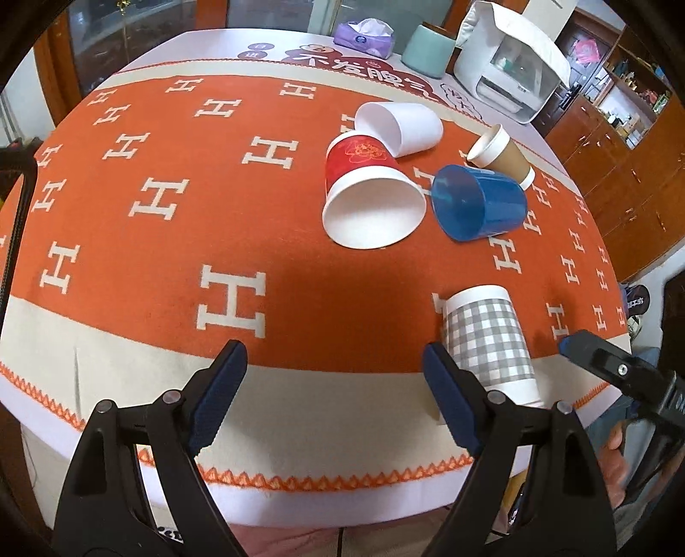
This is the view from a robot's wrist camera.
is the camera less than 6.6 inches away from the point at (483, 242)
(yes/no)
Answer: No
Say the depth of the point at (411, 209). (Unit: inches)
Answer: 7 inches
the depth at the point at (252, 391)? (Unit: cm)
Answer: 14 centimetres
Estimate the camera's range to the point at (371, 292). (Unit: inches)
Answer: 8 inches
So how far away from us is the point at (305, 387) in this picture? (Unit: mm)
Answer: 152 millimetres
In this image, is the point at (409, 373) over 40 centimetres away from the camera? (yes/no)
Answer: No
